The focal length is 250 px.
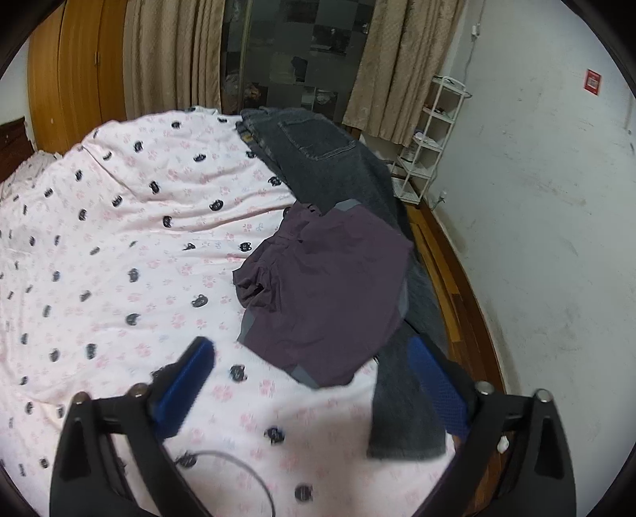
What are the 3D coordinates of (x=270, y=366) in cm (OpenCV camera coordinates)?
(-6.6, 16.2, 36.6)

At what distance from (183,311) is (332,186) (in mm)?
402

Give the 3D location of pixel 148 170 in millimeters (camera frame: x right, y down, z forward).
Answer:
(-396, -230, 462)

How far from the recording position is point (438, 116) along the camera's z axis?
119.5 cm

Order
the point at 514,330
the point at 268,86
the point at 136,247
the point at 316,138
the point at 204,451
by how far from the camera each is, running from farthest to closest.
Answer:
the point at 268,86, the point at 514,330, the point at 316,138, the point at 136,247, the point at 204,451

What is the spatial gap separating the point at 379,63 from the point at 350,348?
1.653 meters

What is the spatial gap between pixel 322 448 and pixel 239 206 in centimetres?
50.6

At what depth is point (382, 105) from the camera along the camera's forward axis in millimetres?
1338

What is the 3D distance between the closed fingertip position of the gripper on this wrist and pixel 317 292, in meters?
0.264

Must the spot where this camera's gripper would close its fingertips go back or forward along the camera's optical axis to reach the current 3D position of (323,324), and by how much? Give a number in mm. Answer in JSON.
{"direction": "forward", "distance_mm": 240}

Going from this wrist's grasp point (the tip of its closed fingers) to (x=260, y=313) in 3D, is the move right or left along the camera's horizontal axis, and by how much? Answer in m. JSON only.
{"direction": "left", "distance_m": 0.086}

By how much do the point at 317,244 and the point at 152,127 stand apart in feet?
1.737

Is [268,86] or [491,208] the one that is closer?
[491,208]

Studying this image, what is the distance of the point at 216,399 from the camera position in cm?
31.1

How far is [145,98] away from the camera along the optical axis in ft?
3.837

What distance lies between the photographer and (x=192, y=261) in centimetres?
47.1

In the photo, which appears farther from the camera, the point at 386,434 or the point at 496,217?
the point at 496,217

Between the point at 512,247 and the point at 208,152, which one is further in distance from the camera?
the point at 512,247

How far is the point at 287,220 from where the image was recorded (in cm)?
46.7

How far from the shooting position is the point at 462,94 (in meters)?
1.026

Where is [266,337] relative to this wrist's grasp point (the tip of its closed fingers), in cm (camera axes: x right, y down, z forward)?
(-7.3, 7.8, 24.2)

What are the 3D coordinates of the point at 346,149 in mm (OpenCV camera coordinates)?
(86, -289, 558)

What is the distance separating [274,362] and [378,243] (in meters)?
0.263

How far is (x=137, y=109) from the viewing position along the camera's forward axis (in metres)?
1.225

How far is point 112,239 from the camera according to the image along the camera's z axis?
480 mm

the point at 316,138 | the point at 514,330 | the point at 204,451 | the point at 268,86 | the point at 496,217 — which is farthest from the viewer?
the point at 268,86

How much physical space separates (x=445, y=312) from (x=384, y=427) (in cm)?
98.2
